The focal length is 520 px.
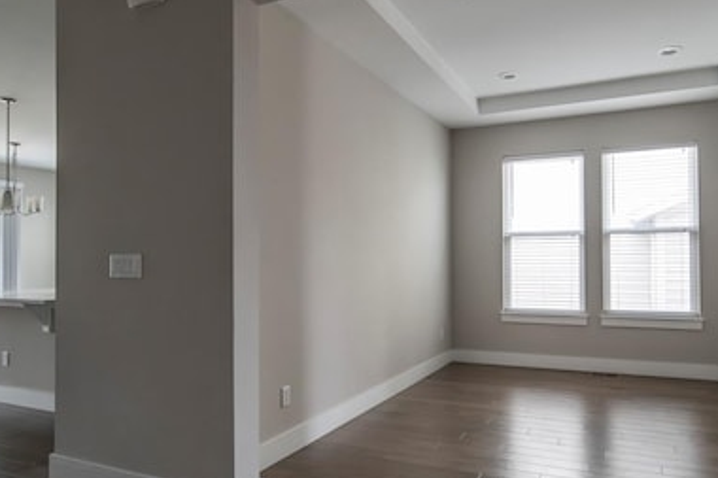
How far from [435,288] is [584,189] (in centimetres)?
191

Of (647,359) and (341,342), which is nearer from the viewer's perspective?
(341,342)

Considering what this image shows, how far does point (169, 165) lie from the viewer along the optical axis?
8.56 feet

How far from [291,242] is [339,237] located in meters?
0.59

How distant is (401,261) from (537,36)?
220cm

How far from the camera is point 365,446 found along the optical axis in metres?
3.33

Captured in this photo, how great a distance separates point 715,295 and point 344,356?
146 inches

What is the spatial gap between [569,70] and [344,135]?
221 cm

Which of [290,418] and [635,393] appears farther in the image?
[635,393]

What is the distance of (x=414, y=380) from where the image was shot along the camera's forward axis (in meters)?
5.03

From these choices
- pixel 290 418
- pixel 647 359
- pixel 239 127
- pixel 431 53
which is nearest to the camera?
pixel 239 127

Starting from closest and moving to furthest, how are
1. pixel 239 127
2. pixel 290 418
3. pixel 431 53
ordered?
pixel 239 127
pixel 290 418
pixel 431 53

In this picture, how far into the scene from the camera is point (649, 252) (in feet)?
17.0

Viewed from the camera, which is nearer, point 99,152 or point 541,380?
point 99,152

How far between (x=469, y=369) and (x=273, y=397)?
2.99 m

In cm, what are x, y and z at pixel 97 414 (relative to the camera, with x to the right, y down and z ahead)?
(-133, 91, 277)

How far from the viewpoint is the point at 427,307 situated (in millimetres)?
5431

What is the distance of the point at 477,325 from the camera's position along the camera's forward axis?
5.95 metres

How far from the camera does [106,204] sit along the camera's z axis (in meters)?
2.79

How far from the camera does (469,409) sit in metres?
4.08

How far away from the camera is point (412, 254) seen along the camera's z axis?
510cm

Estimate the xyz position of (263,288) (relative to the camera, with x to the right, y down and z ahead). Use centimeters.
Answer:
(-55, 30, 314)

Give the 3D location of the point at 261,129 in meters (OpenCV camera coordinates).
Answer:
(-0.56, -0.63, 3.15)
